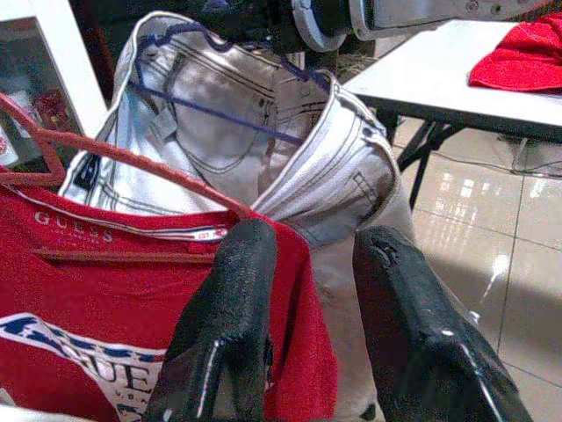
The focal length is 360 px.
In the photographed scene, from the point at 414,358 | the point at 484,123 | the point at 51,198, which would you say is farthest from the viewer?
the point at 484,123

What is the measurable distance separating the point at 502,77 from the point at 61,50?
71.1 centimetres

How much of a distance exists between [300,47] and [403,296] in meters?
0.218

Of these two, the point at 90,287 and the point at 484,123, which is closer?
the point at 90,287

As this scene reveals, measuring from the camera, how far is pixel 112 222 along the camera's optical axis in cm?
20.4

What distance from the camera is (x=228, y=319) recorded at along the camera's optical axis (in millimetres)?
60

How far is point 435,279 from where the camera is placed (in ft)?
0.229

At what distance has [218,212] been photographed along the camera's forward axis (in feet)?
0.650

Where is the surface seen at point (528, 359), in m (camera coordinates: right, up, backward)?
(0.630, -0.380, -0.913)

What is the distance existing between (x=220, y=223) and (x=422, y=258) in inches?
5.53

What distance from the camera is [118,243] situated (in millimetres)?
216

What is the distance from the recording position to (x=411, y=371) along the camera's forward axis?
0.202 ft

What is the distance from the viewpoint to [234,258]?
74 mm

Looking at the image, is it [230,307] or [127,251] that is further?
[127,251]

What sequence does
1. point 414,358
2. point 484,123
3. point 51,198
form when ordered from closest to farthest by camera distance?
point 414,358 < point 51,198 < point 484,123

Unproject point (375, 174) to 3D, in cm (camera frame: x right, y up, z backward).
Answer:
(6.4, 2.5, -24.8)

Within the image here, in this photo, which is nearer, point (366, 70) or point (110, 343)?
point (110, 343)

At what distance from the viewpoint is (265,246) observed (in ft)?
0.269

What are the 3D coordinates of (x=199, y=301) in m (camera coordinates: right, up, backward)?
(-0.016, -0.017, -0.066)

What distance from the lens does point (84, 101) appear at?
660 mm

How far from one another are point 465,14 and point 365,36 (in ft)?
0.185

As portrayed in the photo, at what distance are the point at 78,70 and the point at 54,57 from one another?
0.045m

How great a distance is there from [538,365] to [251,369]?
3.675ft
